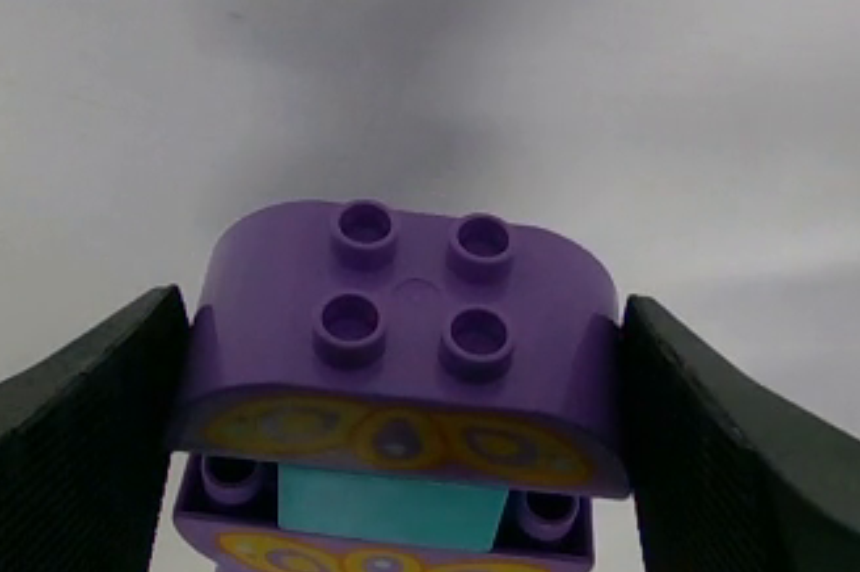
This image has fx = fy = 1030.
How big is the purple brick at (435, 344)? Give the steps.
Real size ≈ 5.4 cm
Edges: (198, 318), (612, 364)
Size in pixels = sqrt((612 - 198)^2 + (364 - 318)^2) = 417 px
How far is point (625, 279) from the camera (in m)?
0.322
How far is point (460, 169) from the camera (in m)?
0.271
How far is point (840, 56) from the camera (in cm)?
30.0
